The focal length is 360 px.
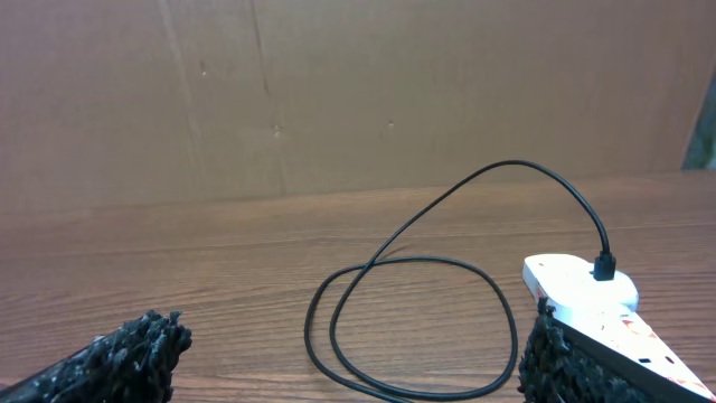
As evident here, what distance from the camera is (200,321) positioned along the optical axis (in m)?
0.378

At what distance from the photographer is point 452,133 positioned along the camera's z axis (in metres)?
0.592

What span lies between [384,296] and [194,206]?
426 millimetres

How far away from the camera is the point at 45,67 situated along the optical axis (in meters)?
0.593

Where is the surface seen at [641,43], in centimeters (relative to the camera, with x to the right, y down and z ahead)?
(41.2, -22.5, 51.6)

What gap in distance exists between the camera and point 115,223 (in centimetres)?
62.1

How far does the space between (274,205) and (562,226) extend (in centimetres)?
43.6

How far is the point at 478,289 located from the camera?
0.381 meters

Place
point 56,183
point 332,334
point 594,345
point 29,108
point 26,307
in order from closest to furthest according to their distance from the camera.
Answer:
point 594,345 < point 332,334 < point 26,307 < point 29,108 < point 56,183

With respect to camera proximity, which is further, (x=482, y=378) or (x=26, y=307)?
(x=26, y=307)

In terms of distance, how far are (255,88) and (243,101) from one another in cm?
3.0

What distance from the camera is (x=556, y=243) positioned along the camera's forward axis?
441 millimetres

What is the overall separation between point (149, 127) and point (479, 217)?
56.3 cm

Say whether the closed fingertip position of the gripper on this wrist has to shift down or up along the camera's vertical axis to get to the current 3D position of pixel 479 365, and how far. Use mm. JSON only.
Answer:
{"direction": "down", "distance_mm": 102}

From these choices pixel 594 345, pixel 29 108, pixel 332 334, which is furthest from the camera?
pixel 29 108

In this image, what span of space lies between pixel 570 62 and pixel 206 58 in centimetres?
55.6

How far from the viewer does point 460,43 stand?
536 mm

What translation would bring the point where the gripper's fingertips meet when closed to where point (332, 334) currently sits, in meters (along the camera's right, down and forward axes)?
(-0.020, 0.091, 0.246)

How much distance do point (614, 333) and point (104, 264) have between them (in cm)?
59.4

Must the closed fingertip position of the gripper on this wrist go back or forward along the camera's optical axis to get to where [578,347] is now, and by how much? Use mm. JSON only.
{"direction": "back", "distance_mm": 20}

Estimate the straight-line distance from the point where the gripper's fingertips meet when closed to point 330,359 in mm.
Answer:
249

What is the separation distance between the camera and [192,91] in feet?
1.943

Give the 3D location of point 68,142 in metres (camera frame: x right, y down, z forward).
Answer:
(-0.513, -0.102, 0.644)

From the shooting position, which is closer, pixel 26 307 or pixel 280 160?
pixel 26 307

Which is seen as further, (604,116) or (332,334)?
(604,116)

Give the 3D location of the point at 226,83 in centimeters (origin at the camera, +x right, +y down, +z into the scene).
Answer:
(-20.7, -18.8, 58.4)

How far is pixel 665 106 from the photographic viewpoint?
1.804ft
